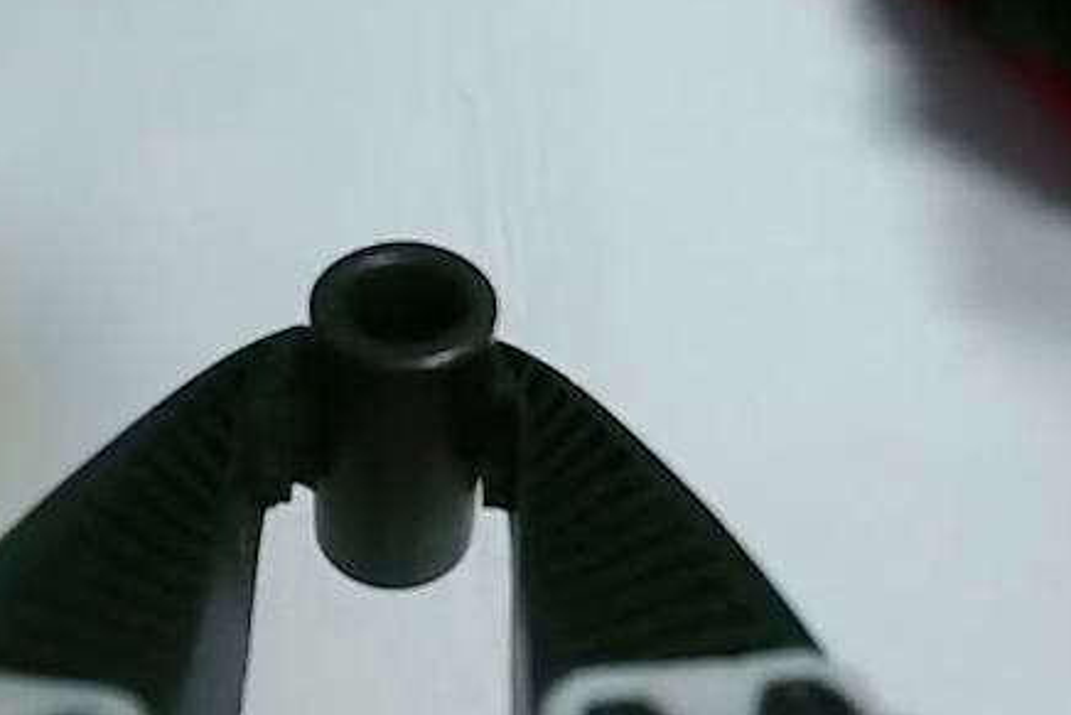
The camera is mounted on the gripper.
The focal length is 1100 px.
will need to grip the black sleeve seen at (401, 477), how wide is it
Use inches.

My estimate is 0.8 inches.

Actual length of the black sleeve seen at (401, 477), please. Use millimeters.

My estimate is 38 millimeters.

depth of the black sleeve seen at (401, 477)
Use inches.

4.5 inches, roughly.

